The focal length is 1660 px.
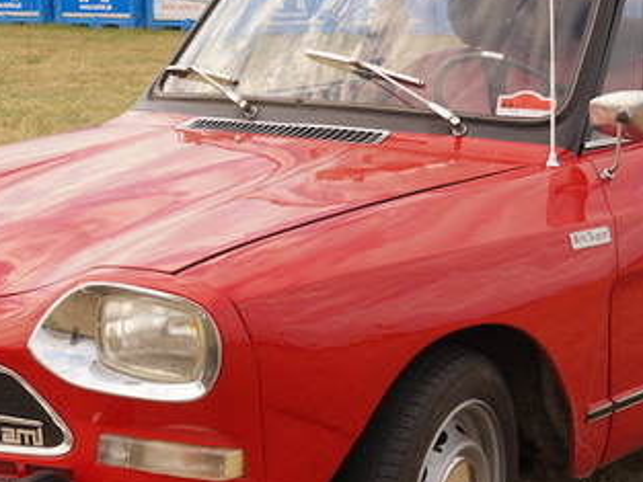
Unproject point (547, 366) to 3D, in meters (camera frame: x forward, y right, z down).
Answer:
(3.68, 0.51, 0.28)

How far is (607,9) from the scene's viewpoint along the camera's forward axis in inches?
162

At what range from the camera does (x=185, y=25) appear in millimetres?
22114

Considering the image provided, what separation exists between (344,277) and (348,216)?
0.22 metres

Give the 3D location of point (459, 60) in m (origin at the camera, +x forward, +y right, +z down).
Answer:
(4.16, 0.35, -0.45)

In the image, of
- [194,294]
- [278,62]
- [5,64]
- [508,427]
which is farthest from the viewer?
[5,64]

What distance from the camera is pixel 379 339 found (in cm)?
321

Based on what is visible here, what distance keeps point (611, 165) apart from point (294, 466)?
49.4 inches

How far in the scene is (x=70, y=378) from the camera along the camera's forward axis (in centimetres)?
306

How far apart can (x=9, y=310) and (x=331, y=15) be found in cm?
157

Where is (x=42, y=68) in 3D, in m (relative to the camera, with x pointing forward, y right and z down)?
(17.32, -2.90, -1.79)

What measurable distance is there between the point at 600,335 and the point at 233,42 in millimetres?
1425

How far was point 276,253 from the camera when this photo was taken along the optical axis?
10.4 ft

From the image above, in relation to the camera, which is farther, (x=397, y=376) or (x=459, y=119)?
(x=459, y=119)

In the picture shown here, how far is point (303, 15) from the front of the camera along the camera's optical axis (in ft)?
14.7

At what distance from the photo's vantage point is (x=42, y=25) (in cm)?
2294

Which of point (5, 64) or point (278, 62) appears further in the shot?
point (5, 64)

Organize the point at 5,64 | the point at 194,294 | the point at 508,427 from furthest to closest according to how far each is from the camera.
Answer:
the point at 5,64
the point at 508,427
the point at 194,294

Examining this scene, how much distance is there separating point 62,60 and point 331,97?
1440cm

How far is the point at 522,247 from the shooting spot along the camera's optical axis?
3.58m

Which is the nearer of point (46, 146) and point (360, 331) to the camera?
point (360, 331)

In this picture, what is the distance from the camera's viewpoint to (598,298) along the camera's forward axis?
12.4 feet

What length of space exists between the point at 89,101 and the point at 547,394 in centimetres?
1102
